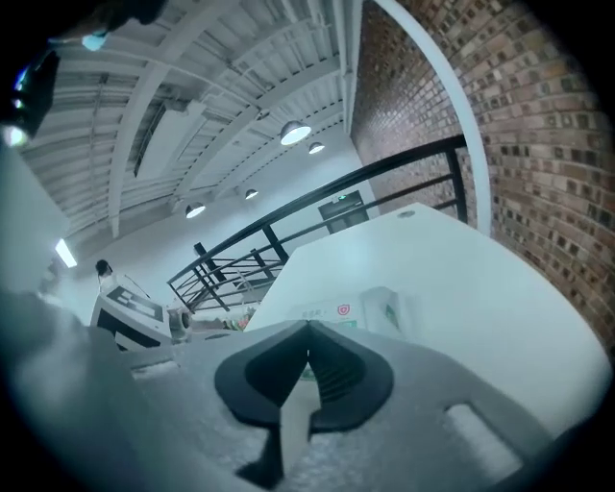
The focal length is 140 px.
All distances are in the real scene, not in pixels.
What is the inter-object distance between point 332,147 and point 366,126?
2.930 m

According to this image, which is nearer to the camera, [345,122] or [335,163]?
[345,122]

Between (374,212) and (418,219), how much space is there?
6.144 meters

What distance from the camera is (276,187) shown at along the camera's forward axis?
6.094 metres

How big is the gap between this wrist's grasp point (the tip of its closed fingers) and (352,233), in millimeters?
515

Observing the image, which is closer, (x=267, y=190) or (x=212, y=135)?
(x=212, y=135)

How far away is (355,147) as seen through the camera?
4.818 metres

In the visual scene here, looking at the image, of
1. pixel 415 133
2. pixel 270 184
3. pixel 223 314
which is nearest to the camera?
pixel 415 133

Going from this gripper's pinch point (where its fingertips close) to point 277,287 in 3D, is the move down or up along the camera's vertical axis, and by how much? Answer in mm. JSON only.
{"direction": "down", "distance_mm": 78}

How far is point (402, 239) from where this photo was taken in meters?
0.359

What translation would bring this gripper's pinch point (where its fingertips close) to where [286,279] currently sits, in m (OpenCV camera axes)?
(-0.066, 0.055, 0.377)

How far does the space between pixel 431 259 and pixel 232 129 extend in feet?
11.400

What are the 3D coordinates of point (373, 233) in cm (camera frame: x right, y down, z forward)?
(22.6, -5.0, 48.1)

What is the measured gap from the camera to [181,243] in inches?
148.62

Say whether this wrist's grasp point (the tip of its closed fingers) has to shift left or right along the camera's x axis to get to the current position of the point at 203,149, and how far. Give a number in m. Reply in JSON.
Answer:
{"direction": "left", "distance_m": 2.299}

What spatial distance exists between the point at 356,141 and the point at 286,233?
15.575 feet

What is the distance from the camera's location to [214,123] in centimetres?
190.4

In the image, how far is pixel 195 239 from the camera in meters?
4.266

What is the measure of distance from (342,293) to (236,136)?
338.4 cm

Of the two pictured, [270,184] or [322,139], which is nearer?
[322,139]

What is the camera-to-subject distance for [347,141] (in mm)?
4791

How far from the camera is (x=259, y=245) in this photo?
6.222 metres

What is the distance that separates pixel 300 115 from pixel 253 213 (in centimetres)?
476.6

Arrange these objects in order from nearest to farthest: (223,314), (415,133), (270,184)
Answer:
(415,133)
(223,314)
(270,184)

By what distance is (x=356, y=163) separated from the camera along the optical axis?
16.828 feet

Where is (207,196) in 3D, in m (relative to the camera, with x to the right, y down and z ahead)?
(-3.974, -1.999, 4.880)

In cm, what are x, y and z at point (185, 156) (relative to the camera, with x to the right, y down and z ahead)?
(-258.6, -193.0, 223.1)
